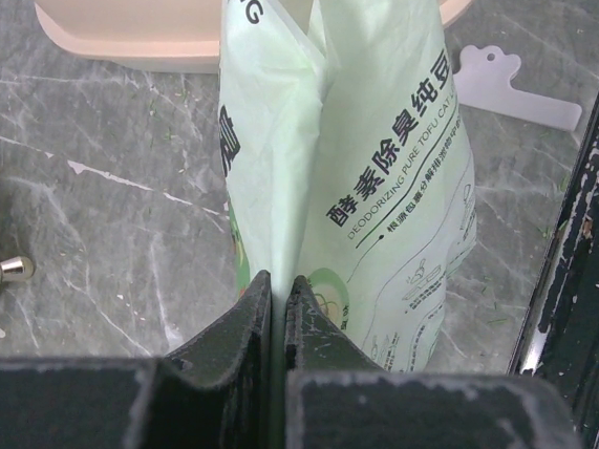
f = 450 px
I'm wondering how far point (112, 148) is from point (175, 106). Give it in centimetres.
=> 7.4 cm
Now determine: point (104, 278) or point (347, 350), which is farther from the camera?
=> point (104, 278)
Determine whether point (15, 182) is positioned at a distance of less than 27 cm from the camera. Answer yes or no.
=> no
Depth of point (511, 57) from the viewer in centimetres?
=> 33.9 cm
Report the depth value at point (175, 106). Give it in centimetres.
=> 42.5 cm
